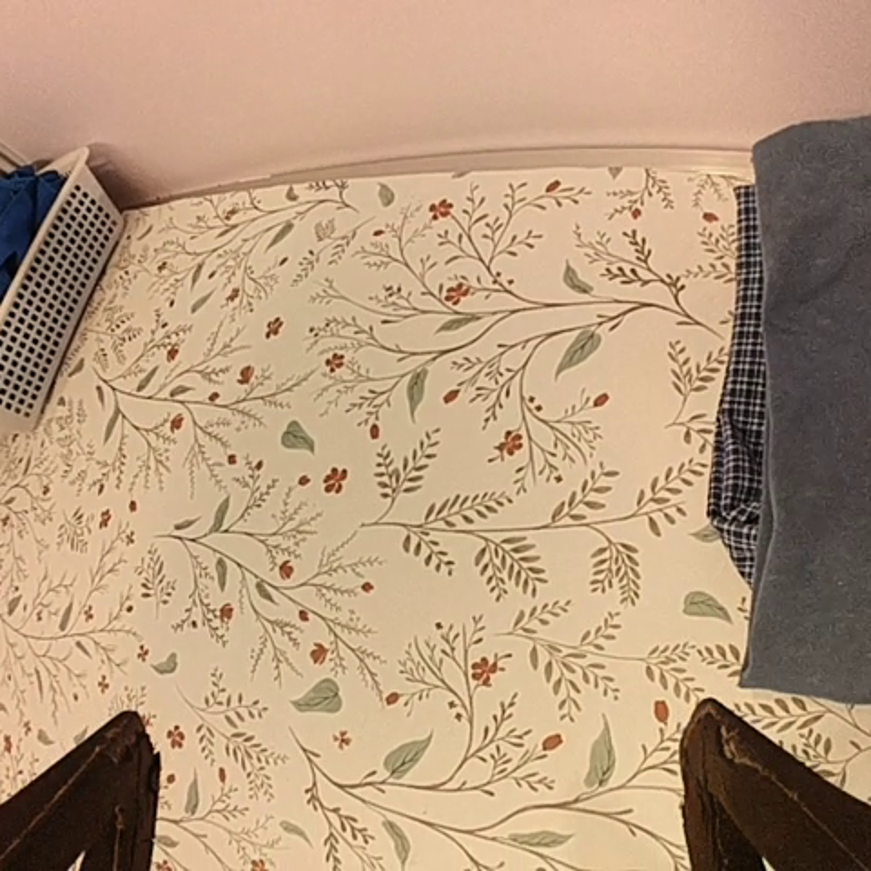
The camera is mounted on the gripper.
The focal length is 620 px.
> Fingertips to the slate-blue garment located at (862, 363), what's the distance?
19.9 cm
> Is 50 cm more than the distance from the fingertips to the small-checked shirt located at (739, 418)? (yes/no)
yes
